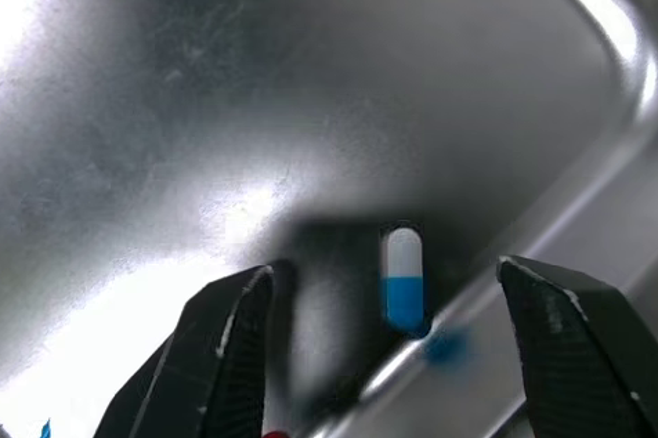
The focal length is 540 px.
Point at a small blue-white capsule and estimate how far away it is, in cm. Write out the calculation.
Location: (401, 243)
Opposite edges: (400, 228), (405, 331)
Apparent span = sqrt((405 - 400)^2 + (331 - 228)^2) = 103 px
True span: about 2.1 cm
Distance from the camera = focal length * true span / apparent span = 540 * 2.1 / 103 = 11.0 cm
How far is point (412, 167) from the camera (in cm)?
11.6
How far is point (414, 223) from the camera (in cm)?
11.6
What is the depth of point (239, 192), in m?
0.11
